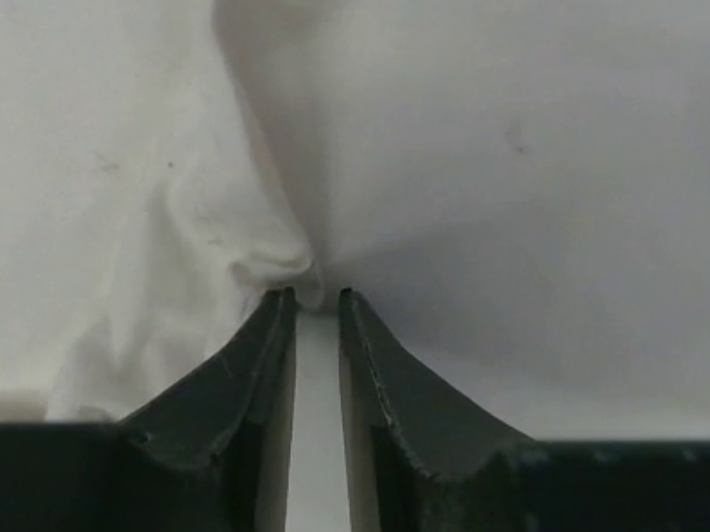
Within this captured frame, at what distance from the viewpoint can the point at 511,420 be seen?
16.1 centimetres

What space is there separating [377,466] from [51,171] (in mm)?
125

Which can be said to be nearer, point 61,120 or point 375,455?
point 375,455

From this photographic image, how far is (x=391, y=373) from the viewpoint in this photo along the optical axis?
100 millimetres

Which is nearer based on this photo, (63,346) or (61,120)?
(61,120)

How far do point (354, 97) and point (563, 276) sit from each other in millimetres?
56

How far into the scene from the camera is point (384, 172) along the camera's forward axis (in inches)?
5.66

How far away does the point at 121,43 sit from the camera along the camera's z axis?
5.62 inches

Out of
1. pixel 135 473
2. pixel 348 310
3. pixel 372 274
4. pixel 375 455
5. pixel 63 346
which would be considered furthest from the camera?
pixel 63 346

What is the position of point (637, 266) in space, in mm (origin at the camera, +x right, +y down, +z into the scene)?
(56, 0, 142)

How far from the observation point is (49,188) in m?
0.160

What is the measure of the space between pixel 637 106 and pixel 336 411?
9.3 centimetres

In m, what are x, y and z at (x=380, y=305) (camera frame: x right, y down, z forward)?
(0.006, 0.008, 0.156)

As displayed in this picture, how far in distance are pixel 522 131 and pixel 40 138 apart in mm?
106

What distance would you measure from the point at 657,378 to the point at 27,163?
147 mm

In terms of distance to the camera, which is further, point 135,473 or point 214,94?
point 214,94

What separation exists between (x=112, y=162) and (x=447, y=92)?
75 millimetres

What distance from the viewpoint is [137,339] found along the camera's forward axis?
16.8 centimetres

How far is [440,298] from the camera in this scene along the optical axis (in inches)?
6.01

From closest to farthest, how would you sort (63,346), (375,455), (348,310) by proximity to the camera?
(375,455) < (348,310) < (63,346)

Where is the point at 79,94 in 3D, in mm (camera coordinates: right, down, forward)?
(-60, -38, 149)

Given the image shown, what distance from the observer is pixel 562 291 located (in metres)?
0.147

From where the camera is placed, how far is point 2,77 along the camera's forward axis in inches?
5.94
